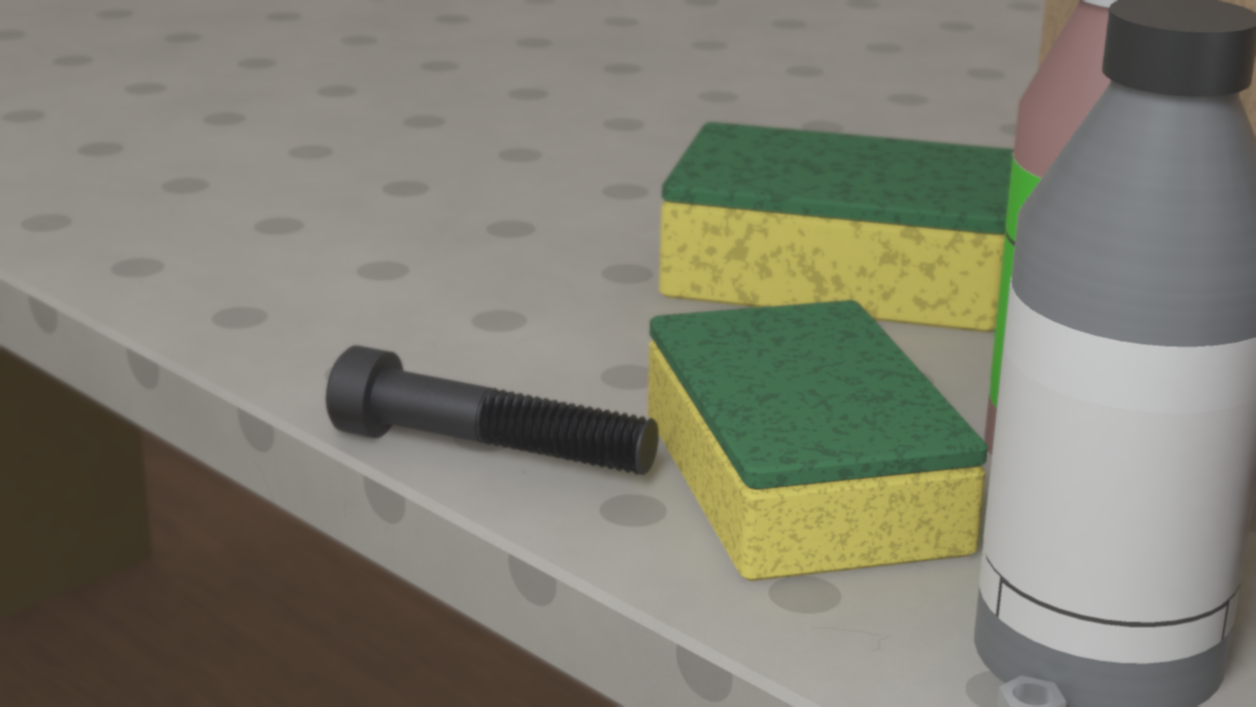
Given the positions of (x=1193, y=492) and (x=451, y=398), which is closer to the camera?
(x=1193, y=492)

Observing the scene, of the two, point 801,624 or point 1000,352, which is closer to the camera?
point 801,624

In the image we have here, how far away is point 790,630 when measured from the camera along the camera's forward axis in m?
0.467

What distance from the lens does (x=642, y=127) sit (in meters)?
0.820

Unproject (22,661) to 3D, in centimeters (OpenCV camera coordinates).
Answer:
(-65.7, 33.4, 213.7)

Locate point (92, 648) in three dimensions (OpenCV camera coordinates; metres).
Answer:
(-0.587, 0.324, 2.163)

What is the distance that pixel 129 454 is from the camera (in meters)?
2.273

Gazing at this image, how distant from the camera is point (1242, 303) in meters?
0.398

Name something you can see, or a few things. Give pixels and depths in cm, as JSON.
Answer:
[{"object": "bottle", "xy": [1131, 378], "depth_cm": 40.3}, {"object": "bolt", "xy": [481, 413], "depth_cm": 53.4}]

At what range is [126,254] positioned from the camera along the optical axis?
2.228 feet

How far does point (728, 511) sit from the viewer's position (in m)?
0.492

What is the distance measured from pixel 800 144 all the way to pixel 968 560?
21.7 centimetres

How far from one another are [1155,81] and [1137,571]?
10.4 centimetres

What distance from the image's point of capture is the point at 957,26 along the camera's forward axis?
0.978 meters

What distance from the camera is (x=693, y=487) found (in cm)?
52.4

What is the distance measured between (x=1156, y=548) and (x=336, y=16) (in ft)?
2.121

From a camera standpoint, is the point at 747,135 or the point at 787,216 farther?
the point at 747,135

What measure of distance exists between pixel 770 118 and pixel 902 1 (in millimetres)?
220
